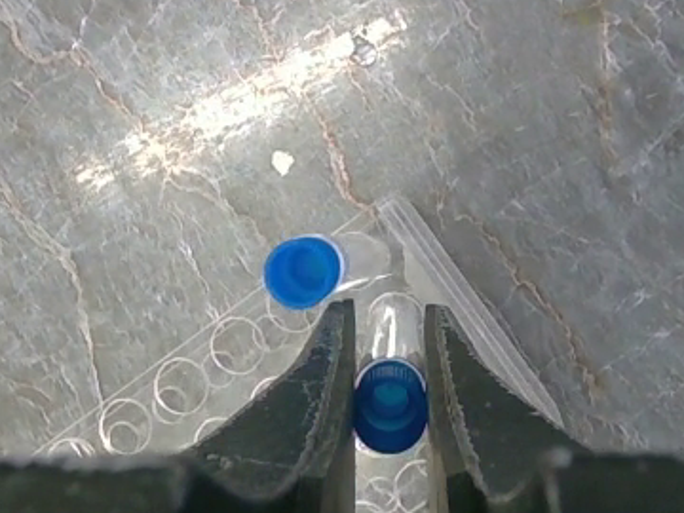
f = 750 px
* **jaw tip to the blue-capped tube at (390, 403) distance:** 0.03 metres
